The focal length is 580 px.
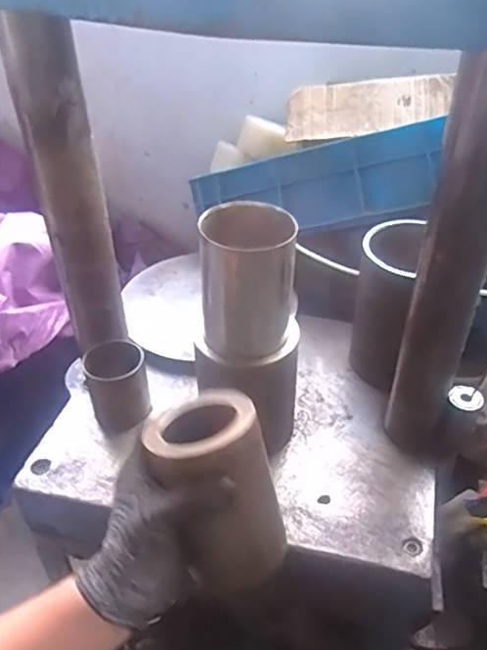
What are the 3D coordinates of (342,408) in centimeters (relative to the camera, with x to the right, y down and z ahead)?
(12.8, 10.8, 73.5)

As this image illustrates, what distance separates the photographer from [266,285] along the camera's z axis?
56.1 cm

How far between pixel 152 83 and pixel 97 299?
0.575m

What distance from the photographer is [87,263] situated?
0.669 meters

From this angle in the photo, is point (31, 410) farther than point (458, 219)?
Yes

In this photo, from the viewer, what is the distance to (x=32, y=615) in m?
0.417

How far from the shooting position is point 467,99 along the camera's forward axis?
1.439ft

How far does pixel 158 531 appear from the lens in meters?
0.406

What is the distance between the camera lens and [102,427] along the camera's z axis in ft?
2.310

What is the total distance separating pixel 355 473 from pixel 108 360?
0.318 metres

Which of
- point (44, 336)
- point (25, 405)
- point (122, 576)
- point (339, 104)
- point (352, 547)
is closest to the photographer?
point (122, 576)

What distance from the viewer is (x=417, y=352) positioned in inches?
23.71

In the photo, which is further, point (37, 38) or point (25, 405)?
point (25, 405)

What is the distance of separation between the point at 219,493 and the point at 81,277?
1.156 feet

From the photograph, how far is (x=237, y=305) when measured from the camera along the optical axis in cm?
57.6

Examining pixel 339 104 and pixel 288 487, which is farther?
pixel 339 104

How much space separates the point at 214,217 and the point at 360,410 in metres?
0.319

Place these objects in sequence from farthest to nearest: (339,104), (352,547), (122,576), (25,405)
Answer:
(25,405), (339,104), (352,547), (122,576)

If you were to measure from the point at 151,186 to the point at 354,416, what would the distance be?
74.4 centimetres

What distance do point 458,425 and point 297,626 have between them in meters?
0.407

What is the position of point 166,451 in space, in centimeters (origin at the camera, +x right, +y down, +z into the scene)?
(-5.5, 9.3, 42.8)

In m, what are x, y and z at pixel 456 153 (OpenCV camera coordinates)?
(0.177, -0.142, 0.473)

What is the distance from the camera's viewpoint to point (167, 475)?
0.422 meters
